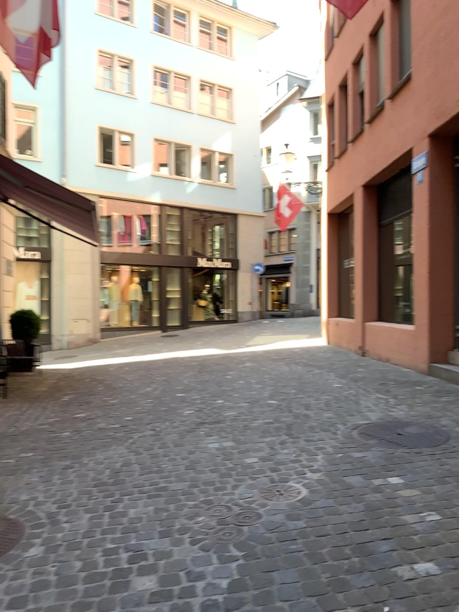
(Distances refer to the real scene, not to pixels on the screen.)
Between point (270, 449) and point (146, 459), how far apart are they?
912 millimetres

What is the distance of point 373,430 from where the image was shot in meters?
4.12

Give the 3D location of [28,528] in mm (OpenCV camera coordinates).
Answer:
(-1067, 1185, 2705)

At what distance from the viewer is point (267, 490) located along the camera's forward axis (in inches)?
119

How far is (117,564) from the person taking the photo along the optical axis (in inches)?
90.7

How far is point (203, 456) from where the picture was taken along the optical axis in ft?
12.1

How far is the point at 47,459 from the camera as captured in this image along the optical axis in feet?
12.7

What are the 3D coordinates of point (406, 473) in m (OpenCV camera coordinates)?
(1.09, 1.04, 3.16)

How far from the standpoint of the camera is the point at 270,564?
7.29 feet

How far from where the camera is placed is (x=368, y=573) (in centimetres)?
212

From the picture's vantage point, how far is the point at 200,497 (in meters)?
2.98

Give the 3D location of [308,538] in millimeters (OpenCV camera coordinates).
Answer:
(370, 1108, 2426)

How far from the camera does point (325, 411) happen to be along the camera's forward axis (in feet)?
15.7

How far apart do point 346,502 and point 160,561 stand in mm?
1078
